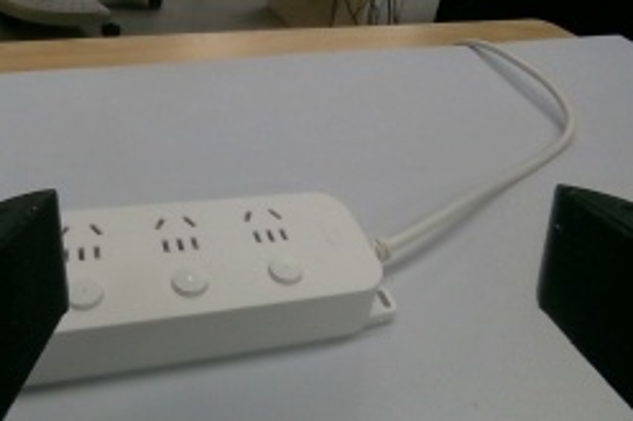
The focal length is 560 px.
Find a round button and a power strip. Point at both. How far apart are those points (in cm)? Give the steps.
Round button: at (85, 292), depth ≈ 21.4 cm
Power strip: at (210, 279), depth ≈ 23.0 cm
Gap across the image ≈ 4.7 cm
Depth gap = 23.0 − 21.4 = 1.6 cm
Straight-line distance = √(gap across the image² + depth gap²) = √(4.7² + 1.6²) = 5.0 cm
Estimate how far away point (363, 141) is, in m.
0.389
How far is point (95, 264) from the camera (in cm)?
22.8
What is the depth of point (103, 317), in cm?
20.8
